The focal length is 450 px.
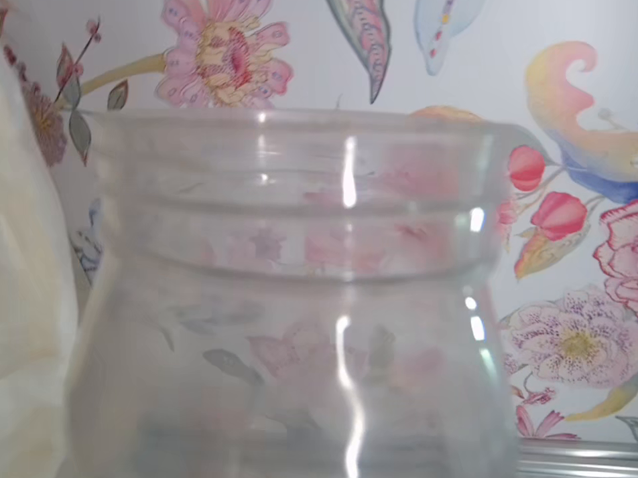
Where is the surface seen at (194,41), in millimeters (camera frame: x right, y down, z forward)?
(-126, -182, 442)

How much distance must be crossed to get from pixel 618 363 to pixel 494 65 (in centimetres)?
33.3

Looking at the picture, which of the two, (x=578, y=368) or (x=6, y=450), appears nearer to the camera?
(x=6, y=450)

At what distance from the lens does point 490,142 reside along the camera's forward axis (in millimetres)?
439

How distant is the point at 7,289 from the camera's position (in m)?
0.200

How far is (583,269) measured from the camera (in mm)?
478

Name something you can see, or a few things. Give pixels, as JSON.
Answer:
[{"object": "clear jar", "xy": [289, 305]}]

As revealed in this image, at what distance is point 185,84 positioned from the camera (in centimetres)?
46.2

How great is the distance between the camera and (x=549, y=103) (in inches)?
16.49

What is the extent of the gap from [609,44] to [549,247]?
0.566 feet

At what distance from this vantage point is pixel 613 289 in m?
0.482

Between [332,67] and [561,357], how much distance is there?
1.263 feet

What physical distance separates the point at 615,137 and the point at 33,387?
0.472 metres

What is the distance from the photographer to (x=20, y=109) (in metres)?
0.185

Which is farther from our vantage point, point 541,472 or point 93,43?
point 541,472

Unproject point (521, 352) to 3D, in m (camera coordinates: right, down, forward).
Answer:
(0.226, 0.121, 0.533)

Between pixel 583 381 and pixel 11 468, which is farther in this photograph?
pixel 583 381

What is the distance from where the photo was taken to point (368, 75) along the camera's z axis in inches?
17.02
